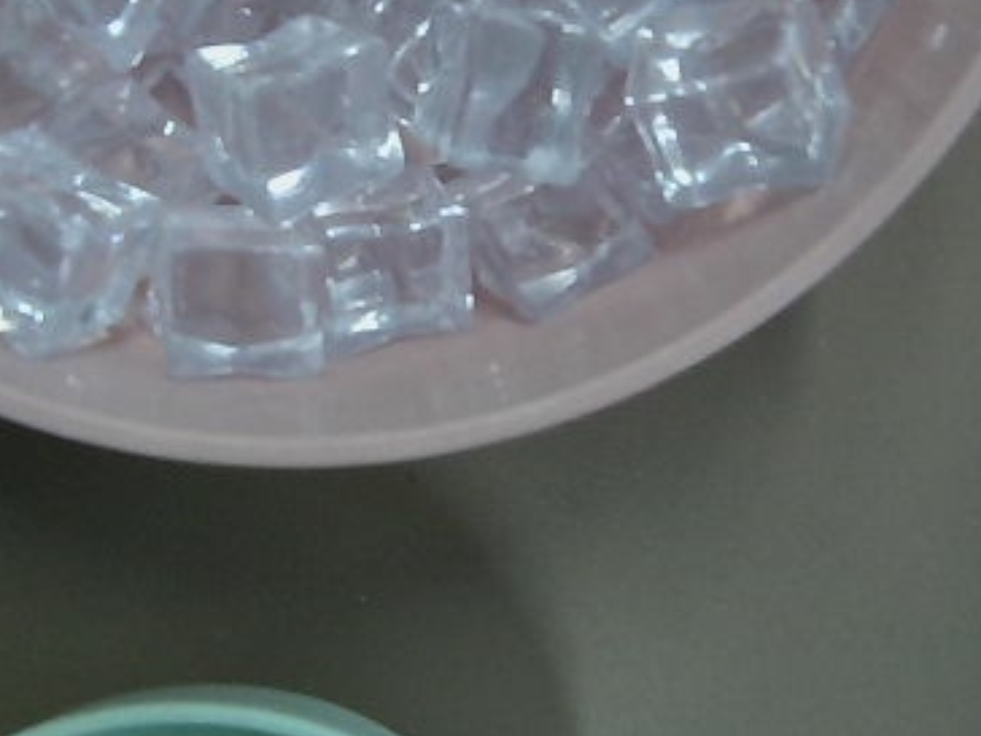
> To put the ice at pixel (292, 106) dead centre, is aiming the camera a bit more to the left the correct fix?
yes
> If this photo were placed immediately to the right of another photo, would the ice be closer to the join than to this photo's outer edge?
yes
